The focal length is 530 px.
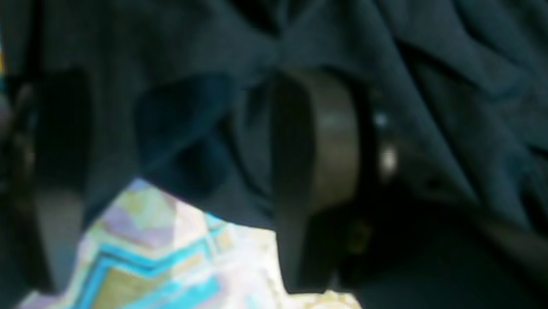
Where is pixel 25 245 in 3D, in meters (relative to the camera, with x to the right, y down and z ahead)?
(-0.040, 0.015, 0.082)

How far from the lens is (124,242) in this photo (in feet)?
0.498

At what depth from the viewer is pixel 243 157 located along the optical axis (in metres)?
0.157

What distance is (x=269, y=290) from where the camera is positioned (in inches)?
7.01

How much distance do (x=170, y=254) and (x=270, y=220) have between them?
0.113ft

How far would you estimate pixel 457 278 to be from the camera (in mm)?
74

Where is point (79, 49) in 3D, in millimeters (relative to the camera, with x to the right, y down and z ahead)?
(-52, -28, 134)

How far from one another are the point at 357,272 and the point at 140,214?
8.0cm

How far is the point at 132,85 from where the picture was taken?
0.132m

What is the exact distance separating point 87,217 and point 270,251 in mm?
63

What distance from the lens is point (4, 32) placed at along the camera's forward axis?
130 mm

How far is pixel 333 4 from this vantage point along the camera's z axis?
0.523ft

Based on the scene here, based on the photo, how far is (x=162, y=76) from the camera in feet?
0.438

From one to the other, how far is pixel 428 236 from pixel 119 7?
0.099 meters

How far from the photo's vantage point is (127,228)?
152 millimetres

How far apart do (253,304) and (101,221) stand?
0.059 meters

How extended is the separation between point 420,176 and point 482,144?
0.364ft

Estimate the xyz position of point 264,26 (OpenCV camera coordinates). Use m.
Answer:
(-0.003, -0.035, 0.146)
